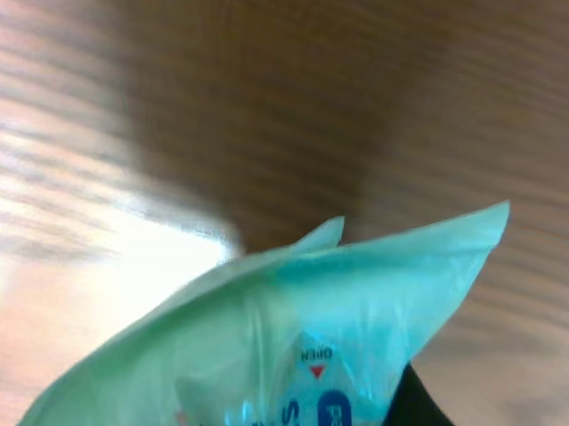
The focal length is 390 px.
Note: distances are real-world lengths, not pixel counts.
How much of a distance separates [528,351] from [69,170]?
17.6 centimetres

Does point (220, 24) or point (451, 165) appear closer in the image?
point (220, 24)

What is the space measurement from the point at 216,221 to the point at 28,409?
0.11 meters

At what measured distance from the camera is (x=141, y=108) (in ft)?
0.34

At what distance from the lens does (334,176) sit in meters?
0.12

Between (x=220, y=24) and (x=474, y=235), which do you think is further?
(x=474, y=235)

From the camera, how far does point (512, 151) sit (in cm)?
11.6

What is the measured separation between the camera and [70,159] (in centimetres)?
10.9

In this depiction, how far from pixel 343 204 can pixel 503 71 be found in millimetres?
56

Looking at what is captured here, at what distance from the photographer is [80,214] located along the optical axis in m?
0.12

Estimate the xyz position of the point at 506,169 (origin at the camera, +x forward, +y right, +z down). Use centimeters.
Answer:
(11.9, 6.7, -1.3)

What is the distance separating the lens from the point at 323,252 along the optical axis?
4.90 inches

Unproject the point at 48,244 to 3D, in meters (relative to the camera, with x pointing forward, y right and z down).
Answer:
(0.120, -0.074, 0.010)

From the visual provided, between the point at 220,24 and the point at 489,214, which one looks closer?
the point at 220,24

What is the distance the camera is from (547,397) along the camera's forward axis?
0.17 m

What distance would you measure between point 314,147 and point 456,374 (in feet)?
0.37

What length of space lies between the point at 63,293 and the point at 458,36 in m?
0.14

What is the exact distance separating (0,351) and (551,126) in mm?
197

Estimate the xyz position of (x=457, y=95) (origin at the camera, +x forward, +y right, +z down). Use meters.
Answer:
(0.108, 0.048, -0.032)

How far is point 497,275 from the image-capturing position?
0.14 m

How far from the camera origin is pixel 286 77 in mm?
103
